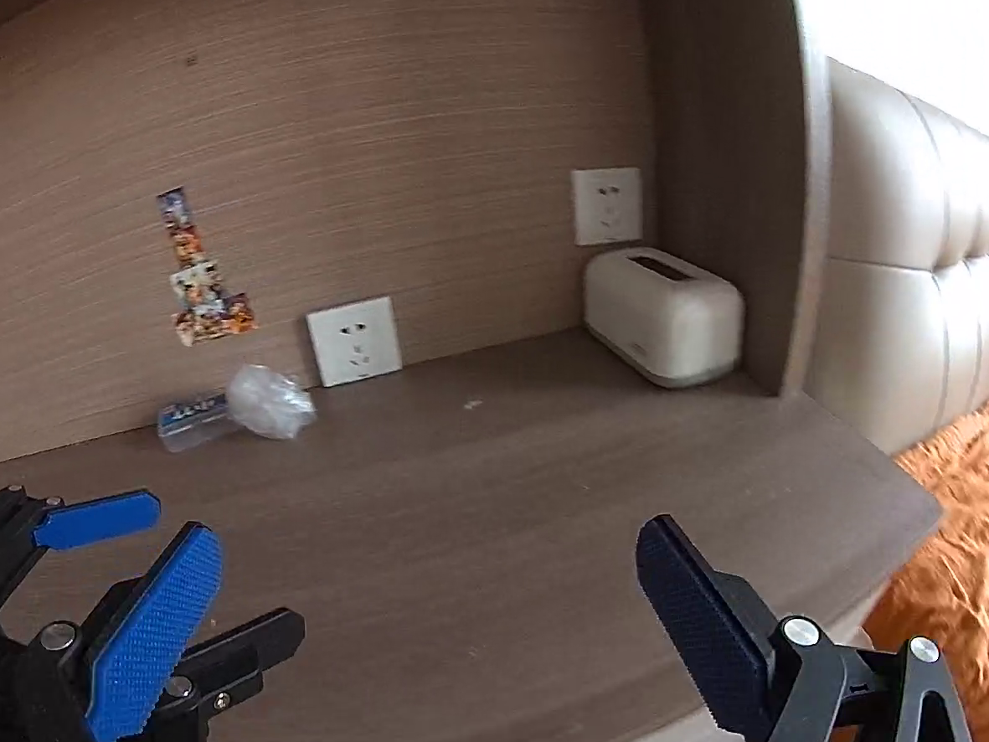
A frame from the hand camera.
Side to side, the width of the white wall socket at x=356, y=343 is about 3.4 in.
The distance between the lens and the white wall socket at x=356, y=343 is 20.9 in.
